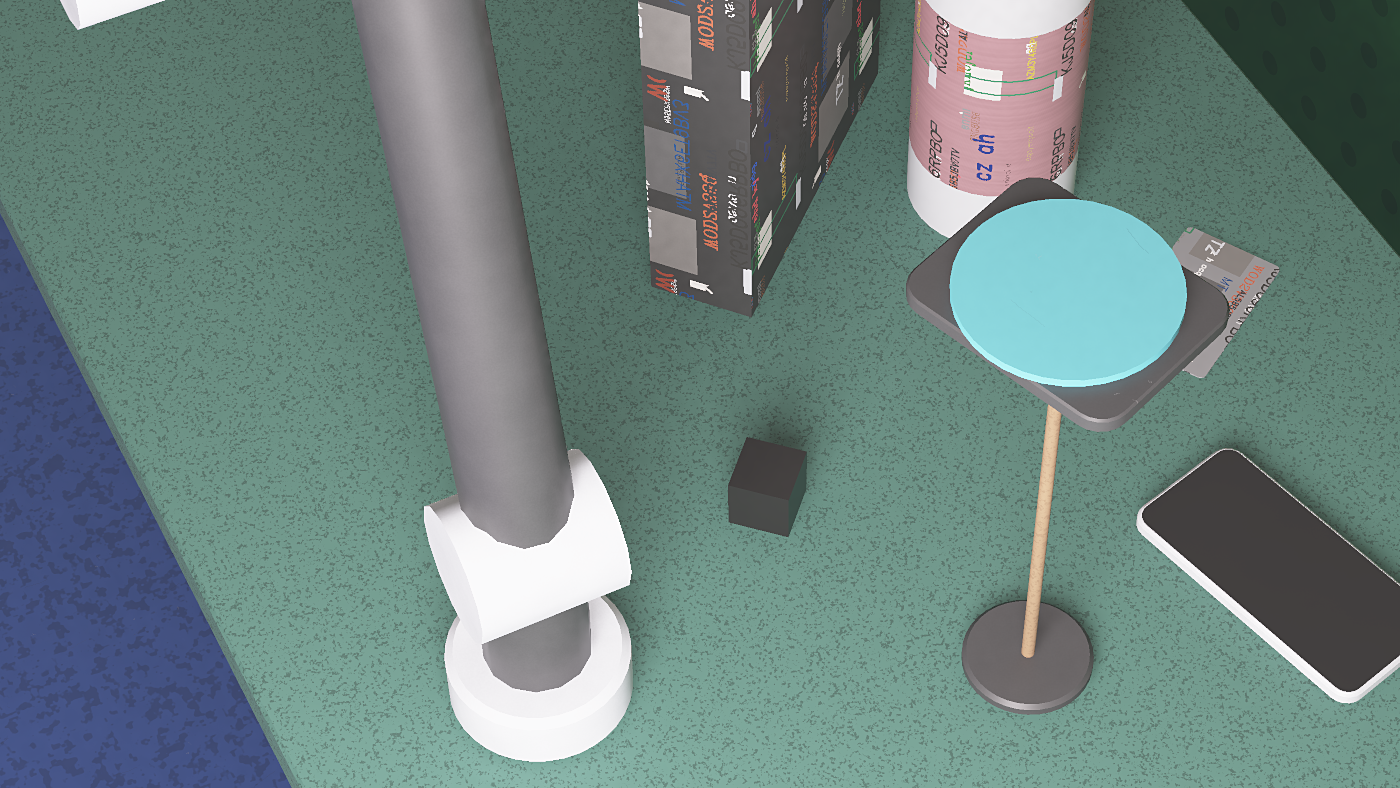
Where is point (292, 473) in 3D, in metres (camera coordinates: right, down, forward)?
(-0.201, 0.039, 1.623)

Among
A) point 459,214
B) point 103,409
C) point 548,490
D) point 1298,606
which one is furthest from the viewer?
point 103,409

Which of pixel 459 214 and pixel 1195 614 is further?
pixel 1195 614

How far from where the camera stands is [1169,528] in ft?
5.193

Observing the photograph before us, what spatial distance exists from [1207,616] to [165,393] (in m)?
0.529

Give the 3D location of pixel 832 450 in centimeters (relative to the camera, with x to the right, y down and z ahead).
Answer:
(6.6, 2.8, 162.5)

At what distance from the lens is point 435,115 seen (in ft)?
4.154

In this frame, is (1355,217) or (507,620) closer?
(507,620)

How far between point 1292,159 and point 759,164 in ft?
1.035

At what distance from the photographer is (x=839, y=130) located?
1735 millimetres

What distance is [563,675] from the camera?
4.909 ft

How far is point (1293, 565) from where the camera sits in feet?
5.145

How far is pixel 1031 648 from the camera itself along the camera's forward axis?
1.533 meters

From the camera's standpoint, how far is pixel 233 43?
5.917ft

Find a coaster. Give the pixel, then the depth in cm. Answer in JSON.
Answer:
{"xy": [1068, 292], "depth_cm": 132.9}

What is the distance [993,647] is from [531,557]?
0.816ft

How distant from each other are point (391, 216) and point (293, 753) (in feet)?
1.081

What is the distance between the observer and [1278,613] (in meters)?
1.552
